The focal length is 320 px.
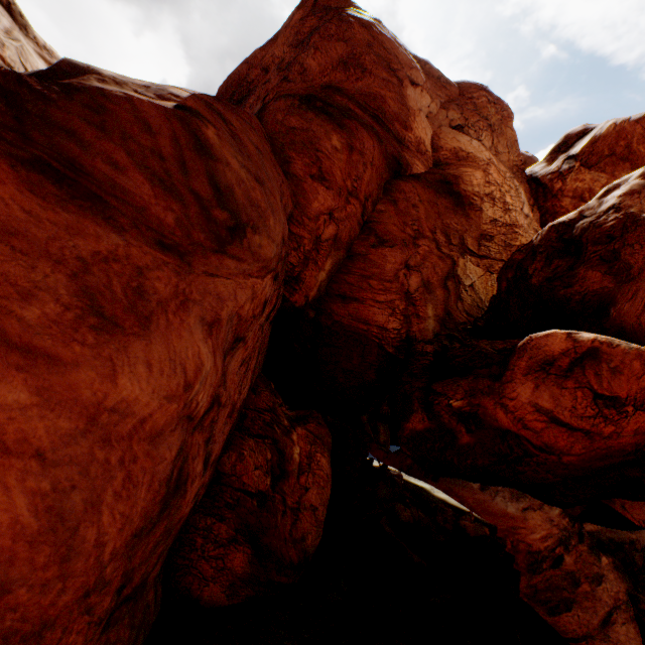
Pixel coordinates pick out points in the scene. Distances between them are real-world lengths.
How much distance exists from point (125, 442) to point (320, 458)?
8.91m

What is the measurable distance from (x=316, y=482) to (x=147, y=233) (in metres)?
11.2

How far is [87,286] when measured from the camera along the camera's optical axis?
21.8ft

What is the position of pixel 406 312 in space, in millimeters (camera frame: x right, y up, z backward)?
(4261, 485, -16328)

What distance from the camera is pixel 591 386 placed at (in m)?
8.48

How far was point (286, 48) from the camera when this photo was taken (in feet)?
74.1

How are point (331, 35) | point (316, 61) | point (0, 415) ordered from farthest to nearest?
point (331, 35) → point (316, 61) → point (0, 415)

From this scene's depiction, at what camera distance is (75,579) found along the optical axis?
5.89 metres

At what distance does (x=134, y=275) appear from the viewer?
7535 millimetres

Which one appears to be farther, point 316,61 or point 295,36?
point 295,36

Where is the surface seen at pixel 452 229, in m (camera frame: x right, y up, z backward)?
(6.89, 4.96, -17.16)

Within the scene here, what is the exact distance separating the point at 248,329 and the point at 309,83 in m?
14.4

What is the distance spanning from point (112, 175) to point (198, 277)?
3.11 meters

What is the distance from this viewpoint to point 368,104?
1709cm

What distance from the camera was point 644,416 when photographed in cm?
819

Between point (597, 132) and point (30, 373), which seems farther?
point (597, 132)

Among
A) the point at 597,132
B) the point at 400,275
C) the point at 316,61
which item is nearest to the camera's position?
the point at 400,275

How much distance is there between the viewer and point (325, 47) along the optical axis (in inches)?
705

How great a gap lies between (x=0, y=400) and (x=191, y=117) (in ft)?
28.0

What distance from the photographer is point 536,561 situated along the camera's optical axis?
11781mm

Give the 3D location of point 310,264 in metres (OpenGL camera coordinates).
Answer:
(-0.57, 2.87, -15.95)

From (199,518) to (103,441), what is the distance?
19.9ft

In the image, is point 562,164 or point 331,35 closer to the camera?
point 331,35
